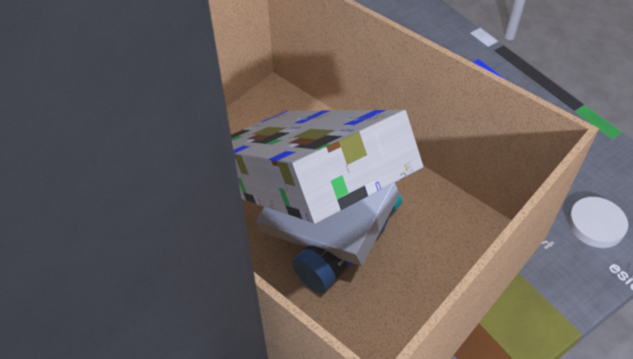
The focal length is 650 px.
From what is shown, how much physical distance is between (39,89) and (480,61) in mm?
732

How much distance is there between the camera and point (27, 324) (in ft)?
0.88

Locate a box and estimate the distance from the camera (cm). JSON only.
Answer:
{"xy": [323, 159], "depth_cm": 46.7}

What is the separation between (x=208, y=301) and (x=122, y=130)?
155mm

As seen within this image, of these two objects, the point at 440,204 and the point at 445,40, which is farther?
the point at 445,40

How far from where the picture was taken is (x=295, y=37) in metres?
0.77

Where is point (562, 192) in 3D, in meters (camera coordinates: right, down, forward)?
(0.225, 0.012, 0.594)

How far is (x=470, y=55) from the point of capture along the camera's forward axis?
0.87 meters

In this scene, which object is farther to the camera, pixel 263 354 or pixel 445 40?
pixel 445 40

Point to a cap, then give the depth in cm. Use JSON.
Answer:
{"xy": [598, 222], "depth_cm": 68.6}

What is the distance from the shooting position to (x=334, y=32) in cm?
71.1

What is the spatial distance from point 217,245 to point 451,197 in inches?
16.76

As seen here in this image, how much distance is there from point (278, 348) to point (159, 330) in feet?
0.63

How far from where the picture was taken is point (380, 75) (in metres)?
0.70

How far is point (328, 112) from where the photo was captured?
0.59 m

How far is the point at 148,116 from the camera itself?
25.0cm

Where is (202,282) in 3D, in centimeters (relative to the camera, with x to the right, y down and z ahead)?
(-6.2, 5.6, 35.5)

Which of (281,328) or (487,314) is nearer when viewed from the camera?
(281,328)

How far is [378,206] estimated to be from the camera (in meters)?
0.62
